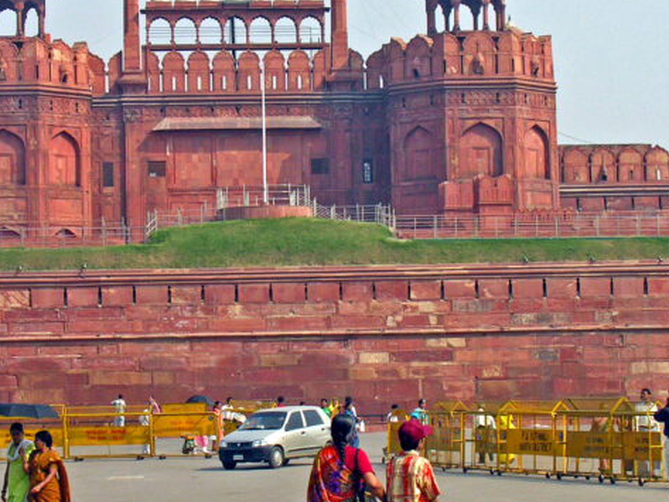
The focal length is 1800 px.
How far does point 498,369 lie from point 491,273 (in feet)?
7.63

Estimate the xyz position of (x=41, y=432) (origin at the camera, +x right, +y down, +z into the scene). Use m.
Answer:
(-2.47, 1.53, 15.13)

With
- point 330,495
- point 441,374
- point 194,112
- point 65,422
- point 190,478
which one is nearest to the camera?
point 330,495

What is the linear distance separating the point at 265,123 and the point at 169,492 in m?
29.1

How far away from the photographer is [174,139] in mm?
51509

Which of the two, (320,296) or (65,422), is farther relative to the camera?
(320,296)

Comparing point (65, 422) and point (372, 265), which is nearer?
point (65, 422)

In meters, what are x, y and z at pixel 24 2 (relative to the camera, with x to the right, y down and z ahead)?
(-8.71, -7.01, 50.39)

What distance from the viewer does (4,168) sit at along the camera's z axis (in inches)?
1913

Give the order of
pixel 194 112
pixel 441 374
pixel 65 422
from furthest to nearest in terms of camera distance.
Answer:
pixel 194 112 > pixel 441 374 > pixel 65 422

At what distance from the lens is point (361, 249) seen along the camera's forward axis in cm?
4376

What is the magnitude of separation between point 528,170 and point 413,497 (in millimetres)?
40268

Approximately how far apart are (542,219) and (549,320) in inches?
246

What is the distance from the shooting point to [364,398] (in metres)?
42.4

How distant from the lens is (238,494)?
22.5m

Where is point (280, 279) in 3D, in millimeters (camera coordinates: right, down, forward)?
(-1274, 670, 42672)

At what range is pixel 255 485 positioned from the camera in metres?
24.0

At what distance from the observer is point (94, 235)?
4905 cm

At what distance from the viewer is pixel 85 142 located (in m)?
49.9

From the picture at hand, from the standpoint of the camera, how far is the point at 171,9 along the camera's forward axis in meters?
52.9

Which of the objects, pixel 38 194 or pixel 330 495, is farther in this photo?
pixel 38 194

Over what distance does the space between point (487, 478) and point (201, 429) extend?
963 cm

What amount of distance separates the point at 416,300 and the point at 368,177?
963 cm
